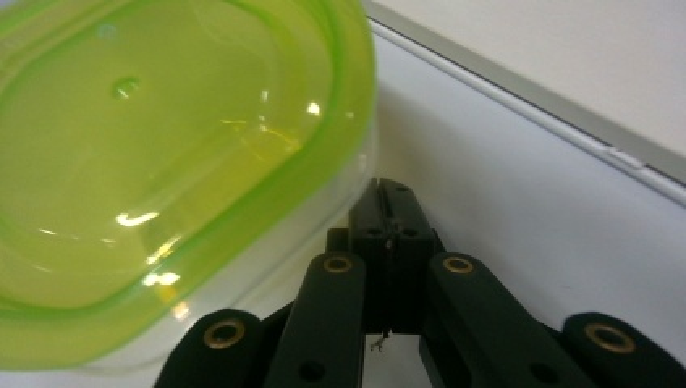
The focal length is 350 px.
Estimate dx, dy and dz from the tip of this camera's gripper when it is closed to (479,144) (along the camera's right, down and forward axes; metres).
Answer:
(0.040, -0.024, 0.011)

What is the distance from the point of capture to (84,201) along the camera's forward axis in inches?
4.85

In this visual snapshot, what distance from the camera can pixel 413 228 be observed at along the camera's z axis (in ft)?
0.252

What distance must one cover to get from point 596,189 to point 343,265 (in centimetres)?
9.0

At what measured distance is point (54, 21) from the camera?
198 mm

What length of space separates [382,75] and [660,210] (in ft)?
0.338

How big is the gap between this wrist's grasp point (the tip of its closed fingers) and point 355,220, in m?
0.030

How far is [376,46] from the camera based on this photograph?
0.495 ft

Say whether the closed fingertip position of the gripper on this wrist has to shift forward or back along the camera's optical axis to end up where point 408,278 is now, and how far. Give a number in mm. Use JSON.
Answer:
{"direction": "back", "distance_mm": 37}

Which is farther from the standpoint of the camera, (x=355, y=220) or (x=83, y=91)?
(x=83, y=91)

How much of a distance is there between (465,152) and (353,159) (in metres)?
0.040

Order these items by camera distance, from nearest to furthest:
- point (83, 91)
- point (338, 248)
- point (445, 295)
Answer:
point (445, 295) < point (338, 248) < point (83, 91)

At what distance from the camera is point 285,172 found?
11.3 centimetres

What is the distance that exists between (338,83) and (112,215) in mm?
94

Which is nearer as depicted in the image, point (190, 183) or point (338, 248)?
point (338, 248)

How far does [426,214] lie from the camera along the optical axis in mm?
115

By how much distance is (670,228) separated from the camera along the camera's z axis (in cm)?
10.2

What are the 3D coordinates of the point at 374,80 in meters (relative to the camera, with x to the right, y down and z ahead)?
(0.013, -0.046, 0.142)

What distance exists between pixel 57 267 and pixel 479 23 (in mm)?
165

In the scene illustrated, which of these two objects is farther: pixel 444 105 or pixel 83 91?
pixel 83 91

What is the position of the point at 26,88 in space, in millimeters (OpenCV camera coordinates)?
(-155, -52, 172)

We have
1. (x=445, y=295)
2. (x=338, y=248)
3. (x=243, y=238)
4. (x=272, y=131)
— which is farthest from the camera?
(x=272, y=131)

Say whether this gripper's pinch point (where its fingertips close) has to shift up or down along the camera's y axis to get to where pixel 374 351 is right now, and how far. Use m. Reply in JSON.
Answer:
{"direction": "down", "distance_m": 0.033}

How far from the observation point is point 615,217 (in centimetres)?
10.6

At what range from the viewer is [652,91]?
0.351 feet

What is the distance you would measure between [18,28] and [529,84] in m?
0.266

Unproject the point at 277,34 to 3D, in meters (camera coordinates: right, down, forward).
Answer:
(-0.031, -0.076, 0.167)
